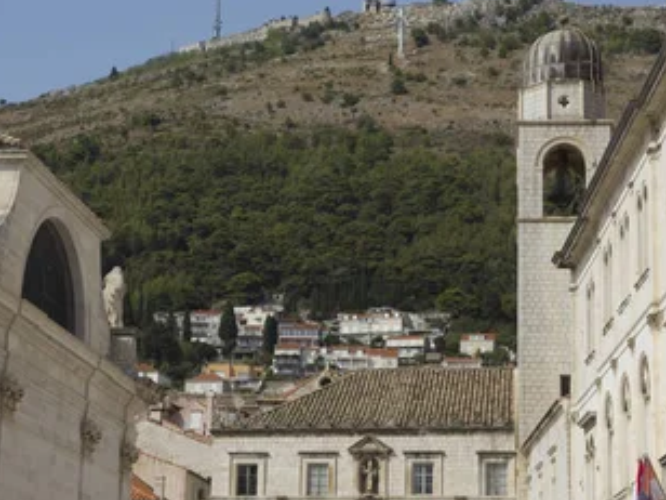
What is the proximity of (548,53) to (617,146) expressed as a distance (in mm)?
26384

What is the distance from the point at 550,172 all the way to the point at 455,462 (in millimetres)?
11182

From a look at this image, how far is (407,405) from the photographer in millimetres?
61567

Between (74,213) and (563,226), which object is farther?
(563,226)

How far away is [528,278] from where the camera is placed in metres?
54.6

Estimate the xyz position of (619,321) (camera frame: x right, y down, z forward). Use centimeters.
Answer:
(579, 144, 3304)

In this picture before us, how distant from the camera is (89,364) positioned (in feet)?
115

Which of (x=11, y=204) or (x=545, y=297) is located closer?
(x=11, y=204)

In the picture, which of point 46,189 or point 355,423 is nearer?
point 46,189

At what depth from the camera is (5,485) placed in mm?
30139

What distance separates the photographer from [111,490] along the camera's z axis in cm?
3772

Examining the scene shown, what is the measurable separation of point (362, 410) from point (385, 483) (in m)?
3.17

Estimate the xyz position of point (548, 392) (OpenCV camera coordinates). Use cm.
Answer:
(712, 473, 5423)

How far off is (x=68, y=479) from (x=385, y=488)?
26843 millimetres

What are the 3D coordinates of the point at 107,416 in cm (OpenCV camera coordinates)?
(-510, 376, 3745)

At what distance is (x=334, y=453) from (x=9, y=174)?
30.8 meters

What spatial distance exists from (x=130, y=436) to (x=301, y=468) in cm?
2203

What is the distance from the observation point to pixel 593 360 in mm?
37343

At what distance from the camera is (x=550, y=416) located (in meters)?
45.2

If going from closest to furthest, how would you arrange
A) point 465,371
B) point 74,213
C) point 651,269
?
point 651,269
point 74,213
point 465,371

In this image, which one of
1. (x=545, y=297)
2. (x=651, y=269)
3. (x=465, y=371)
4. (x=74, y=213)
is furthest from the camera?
(x=465, y=371)

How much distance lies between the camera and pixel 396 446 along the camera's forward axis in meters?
60.0

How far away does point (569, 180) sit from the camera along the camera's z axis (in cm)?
5753
